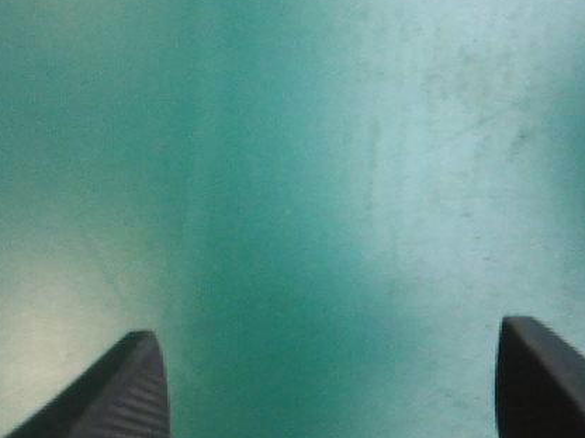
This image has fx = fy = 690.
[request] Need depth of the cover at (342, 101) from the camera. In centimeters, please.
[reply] Around 26.9 centimeters
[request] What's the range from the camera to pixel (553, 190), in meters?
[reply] Around 0.261 meters
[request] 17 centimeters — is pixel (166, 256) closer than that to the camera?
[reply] No
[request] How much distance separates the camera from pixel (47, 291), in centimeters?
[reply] Around 27.1 centimeters
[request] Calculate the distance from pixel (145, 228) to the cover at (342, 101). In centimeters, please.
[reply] Around 9.0 centimeters
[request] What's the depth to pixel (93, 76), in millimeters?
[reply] Around 276 millimeters
